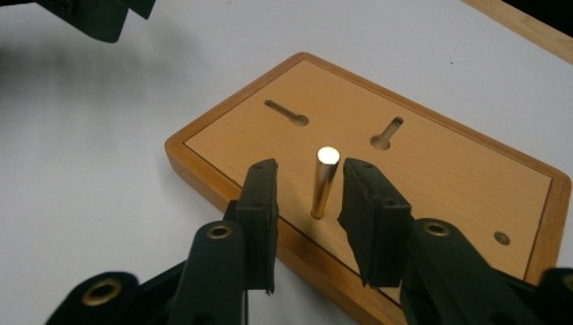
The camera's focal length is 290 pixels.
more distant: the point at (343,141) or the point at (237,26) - The point at (237,26).
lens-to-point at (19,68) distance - 215 mm.
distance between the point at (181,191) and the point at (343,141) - 91 mm.
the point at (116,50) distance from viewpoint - 234 mm.
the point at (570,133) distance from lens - 194 mm.
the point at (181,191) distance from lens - 157 mm.
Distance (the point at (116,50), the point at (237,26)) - 103 mm.
